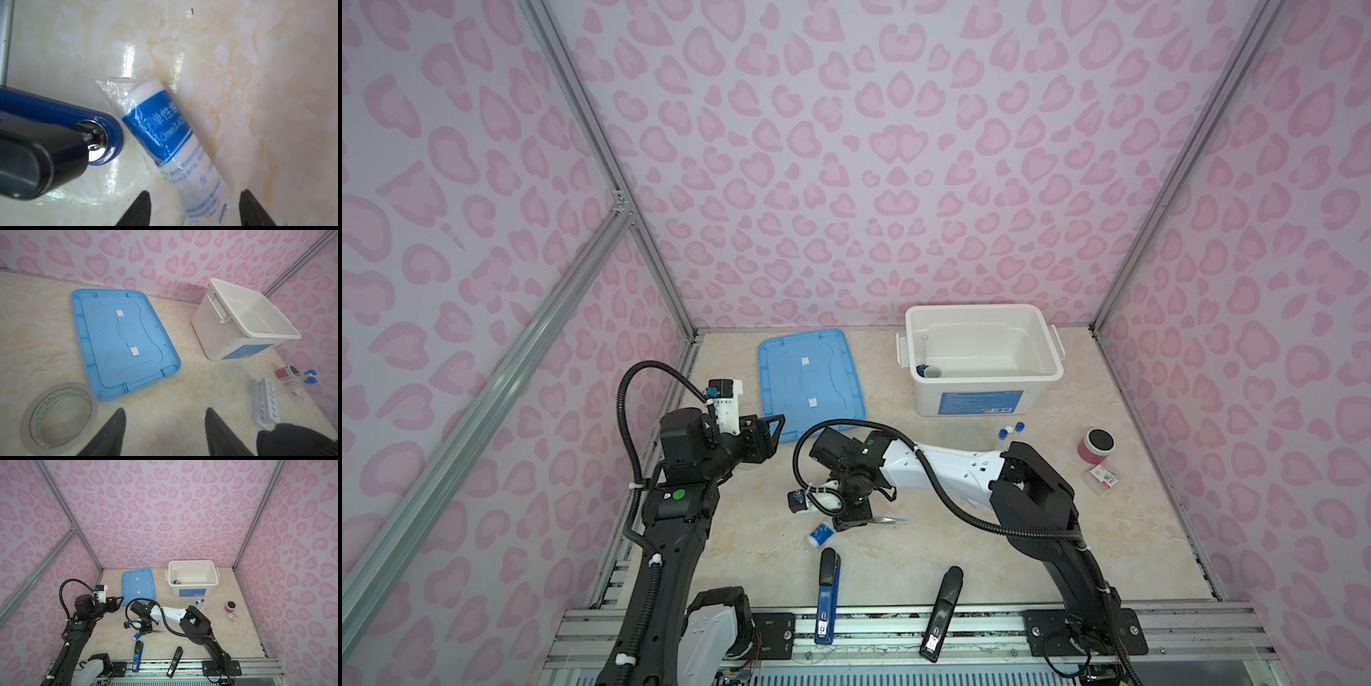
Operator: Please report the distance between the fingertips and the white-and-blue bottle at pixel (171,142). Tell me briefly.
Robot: roughly 33 mm
